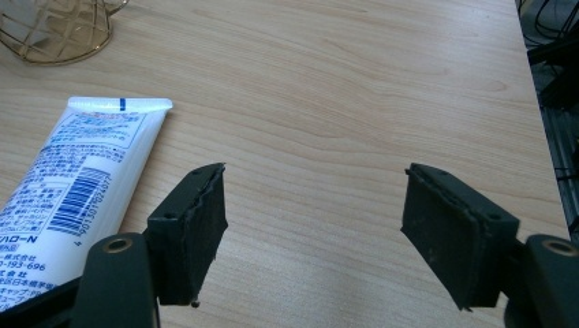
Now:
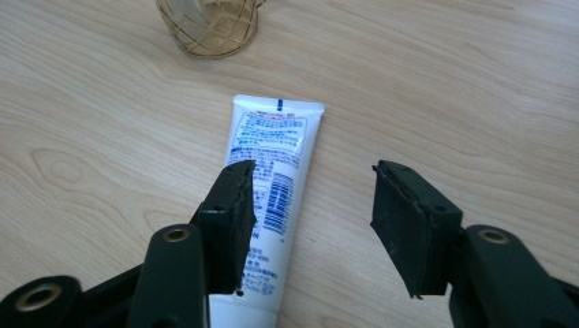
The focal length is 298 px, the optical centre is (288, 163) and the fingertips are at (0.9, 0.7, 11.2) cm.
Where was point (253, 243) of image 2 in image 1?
[24, 249]
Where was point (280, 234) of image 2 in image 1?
[76, 236]
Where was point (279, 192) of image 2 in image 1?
[84, 187]
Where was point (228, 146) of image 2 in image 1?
[40, 148]
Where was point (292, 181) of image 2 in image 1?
[109, 175]
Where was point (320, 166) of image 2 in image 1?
[163, 163]
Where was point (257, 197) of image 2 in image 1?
[50, 195]
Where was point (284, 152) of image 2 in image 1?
[104, 145]
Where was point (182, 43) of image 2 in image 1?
[10, 47]
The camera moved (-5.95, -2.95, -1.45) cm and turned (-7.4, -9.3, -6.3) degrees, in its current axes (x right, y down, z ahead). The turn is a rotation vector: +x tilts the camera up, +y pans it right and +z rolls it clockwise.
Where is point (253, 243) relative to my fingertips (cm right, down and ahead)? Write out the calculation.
Same point in image 1: (24, 249)
Lens distortion: small
Without the rotation = (24, 249) rotated by (7.4, 9.3, 6.3) degrees = (100, 178)
Parallax in x = 100 − 253 = -153 px
Pixels from centre = 100 − 288 = -188 px
Depth = (focal length × move right − pixels from centre × move ahead) / parallax = (298 × (-5.95) − (-188) × (-1.45)) / (-153) = (-1773.1 − 272.6) / (-153) = -2045.7 / (-153) = 13.4 cm
Right of the camera = (x − centre x) × depth / focal length = (253 − 288) × 13.4 / 298 = -1.6 cm
Down from the camera = (y − centre y) × depth / focal length = (243 − 163) × 13.4 / 298 = 3.6 cm
Offset = (right, down, depth) − fingertips = (-1.6, 3.6, 13.4) − (0.9, 0.7, 11.2) = (-2.5, 2.9, 2.2) cm
Is that point where the fingertips would close? no
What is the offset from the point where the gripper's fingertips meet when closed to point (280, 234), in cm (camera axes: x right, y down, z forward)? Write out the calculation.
Same point in image 1: (76, 236)
Lens distortion: small
Without the rotation = (76, 236) rotated by (7.4, 9.3, 6.3) degrees = (141, 173)
Parallax in x = 141 − 280 = -139 px
Pixels from centre = 141 − 288 = -147 px
Depth = (focal length × move right − pixels from centre × move ahead) / parallax = (298 × (-5.95) − (-147) × (-1.45)) / (-139) = (-1773.1 − 213.15) / (-139) = -1986.25 / (-139) = 14.3 cm
Right of the camera = (x − centre x) × depth / focal length = (280 − 288) × 14.3 / 298 = -0.4 cm
Down from the camera = (y − centre y) × depth / focal length = (234 − 163) × 14.3 / 298 = 3.4 cm
Offset = (right, down, depth) − fingertips = (-0.4, 3.4, 14.3) − (0.9, 0.7, 11.2) = (-1.3, 2.7, 3.1) cm
Is that point where the fingertips would close? no
